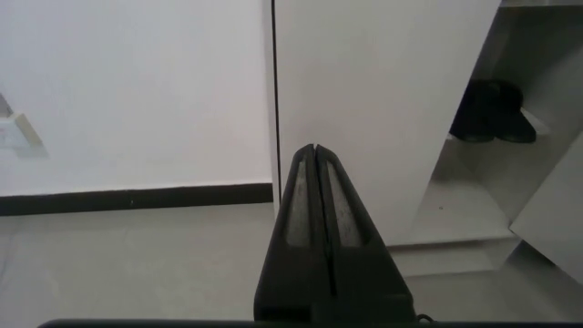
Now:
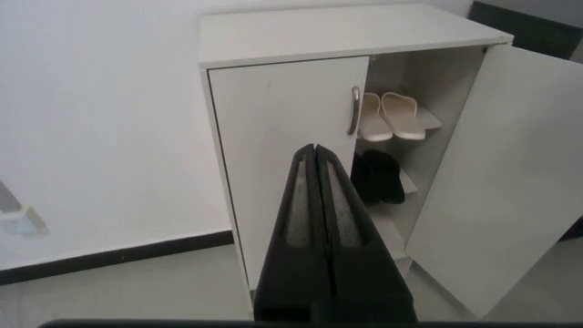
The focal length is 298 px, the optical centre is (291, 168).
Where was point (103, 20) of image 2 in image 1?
out of view
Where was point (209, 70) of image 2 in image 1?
out of view
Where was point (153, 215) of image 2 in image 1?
[170, 148]
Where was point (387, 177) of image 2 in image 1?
[503, 110]
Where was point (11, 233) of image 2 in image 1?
[1, 147]
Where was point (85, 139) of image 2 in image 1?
[87, 17]
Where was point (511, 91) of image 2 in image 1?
out of view
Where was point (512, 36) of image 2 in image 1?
out of view
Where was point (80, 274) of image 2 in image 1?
[81, 216]
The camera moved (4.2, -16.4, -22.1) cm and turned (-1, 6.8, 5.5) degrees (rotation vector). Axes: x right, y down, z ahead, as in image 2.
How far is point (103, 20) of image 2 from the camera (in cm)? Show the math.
In image 1: out of view, so can't triangulate
Depth by eye ≈ 53.9 cm
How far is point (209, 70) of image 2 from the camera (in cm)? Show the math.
In image 1: out of view, so can't triangulate
Depth by eye ≈ 37.3 cm
